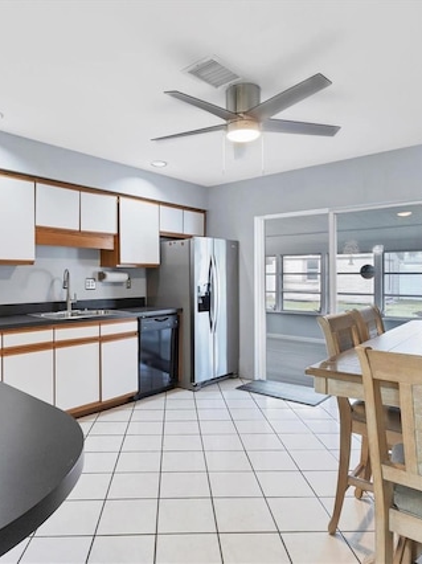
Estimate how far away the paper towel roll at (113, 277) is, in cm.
423.4
